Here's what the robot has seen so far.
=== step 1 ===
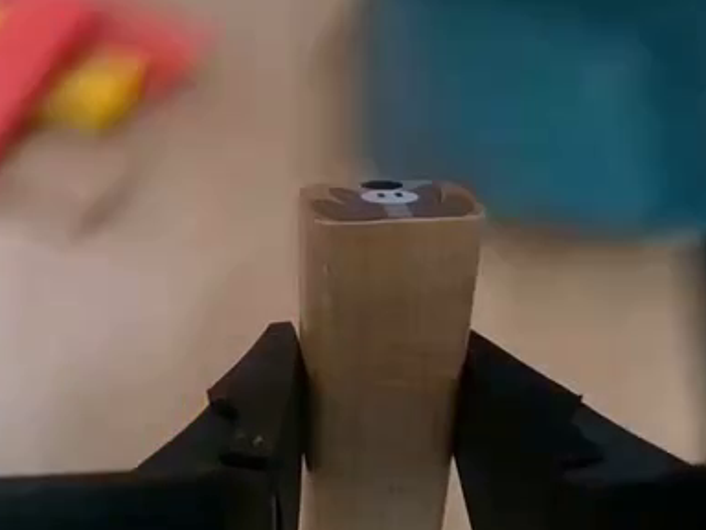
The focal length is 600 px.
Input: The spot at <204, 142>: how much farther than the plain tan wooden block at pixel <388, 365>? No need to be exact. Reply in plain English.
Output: Depth difference is 16 cm.
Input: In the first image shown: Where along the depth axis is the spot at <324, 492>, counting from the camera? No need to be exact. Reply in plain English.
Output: The spot at <324, 492> sits about 10 cm away.
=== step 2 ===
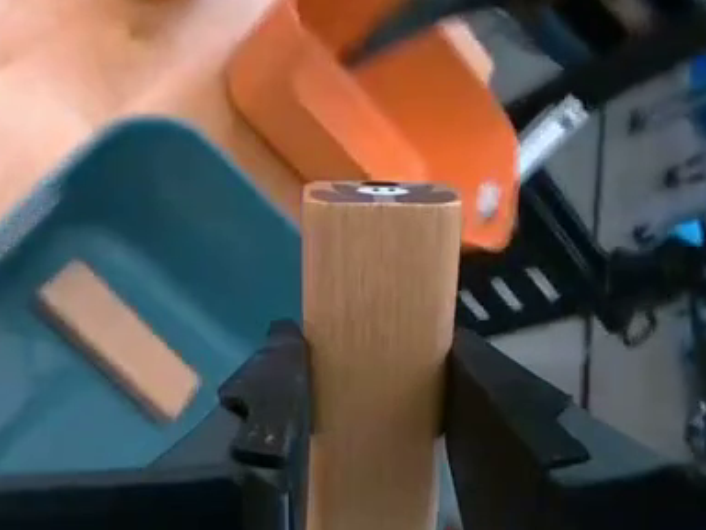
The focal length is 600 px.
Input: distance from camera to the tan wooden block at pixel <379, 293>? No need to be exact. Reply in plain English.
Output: That's 9 cm.
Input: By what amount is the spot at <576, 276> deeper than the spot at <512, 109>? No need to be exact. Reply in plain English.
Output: The spot at <576, 276> is farther by 10 cm.
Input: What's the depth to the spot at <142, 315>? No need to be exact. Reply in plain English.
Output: Approximately 27 cm.
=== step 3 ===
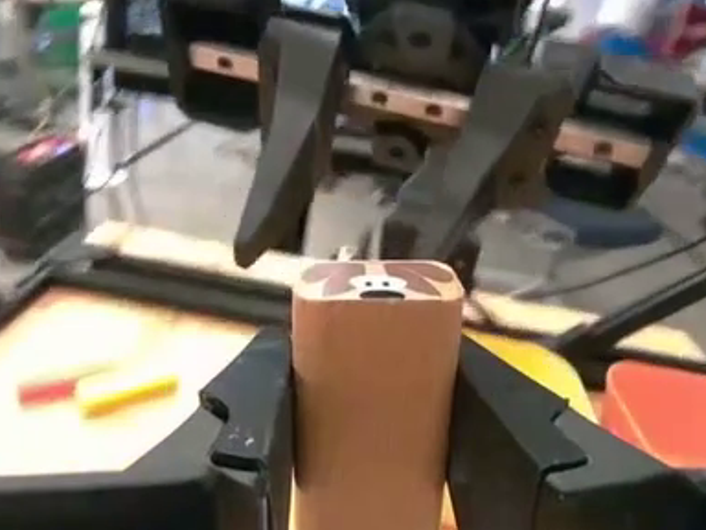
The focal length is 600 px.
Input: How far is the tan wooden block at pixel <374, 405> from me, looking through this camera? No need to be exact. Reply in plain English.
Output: Roughly 9 cm.
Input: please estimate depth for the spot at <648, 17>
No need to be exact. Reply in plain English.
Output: Roughly 461 cm from the viewpoint.
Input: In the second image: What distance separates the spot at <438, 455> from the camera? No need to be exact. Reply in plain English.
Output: Around 10 cm.
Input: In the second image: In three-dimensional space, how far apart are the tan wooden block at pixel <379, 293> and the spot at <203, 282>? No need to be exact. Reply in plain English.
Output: 20 cm
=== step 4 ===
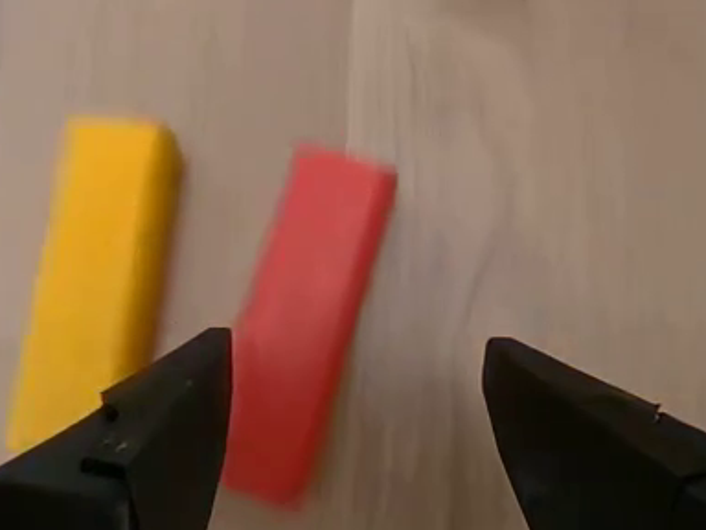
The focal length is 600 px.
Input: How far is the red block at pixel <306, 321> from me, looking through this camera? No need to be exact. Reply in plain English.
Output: The red block at pixel <306, 321> sits about 13 cm away.
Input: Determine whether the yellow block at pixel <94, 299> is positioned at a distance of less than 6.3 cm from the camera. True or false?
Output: False.
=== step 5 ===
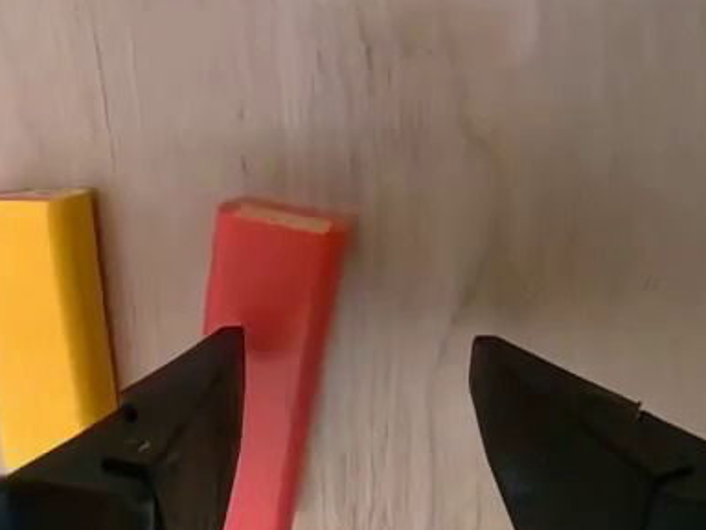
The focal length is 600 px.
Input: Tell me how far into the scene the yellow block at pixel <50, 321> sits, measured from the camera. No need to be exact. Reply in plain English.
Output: Looks like 12 cm.
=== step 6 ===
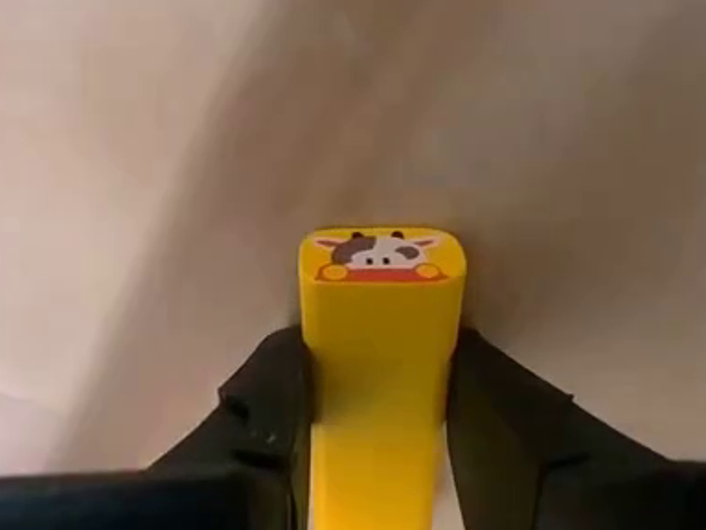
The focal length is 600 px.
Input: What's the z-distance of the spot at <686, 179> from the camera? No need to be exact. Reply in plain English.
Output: I'd estimate 9 cm.
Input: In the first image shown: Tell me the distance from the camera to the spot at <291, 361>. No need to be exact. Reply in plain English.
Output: Roughly 9 cm.
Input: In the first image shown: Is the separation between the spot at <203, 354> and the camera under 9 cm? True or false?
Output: False.
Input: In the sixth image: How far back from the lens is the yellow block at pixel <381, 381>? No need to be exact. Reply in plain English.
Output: It's roughly 9 cm from the lens.
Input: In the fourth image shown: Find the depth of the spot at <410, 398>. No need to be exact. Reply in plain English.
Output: Estimated at 14 cm.
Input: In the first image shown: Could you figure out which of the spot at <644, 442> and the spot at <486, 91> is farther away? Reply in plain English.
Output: That would be the spot at <486, 91>.
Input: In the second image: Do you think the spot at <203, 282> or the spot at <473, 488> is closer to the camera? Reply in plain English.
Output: Looks like the spot at <473, 488>.
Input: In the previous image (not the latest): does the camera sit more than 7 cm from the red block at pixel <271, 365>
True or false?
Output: True.
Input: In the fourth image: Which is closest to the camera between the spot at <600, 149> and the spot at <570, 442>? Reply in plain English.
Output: That would be the spot at <570, 442>.
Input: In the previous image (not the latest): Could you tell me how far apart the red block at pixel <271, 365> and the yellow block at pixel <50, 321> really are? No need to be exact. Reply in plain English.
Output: That's roughly 5 cm.
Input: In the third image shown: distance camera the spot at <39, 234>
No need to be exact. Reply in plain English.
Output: Around 225 cm.
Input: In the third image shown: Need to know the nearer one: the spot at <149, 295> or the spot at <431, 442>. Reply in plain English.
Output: That's the spot at <431, 442>.
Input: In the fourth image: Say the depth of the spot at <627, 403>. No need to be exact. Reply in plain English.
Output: Maybe 8 cm.
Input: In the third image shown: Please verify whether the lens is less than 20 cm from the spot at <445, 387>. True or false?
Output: True.
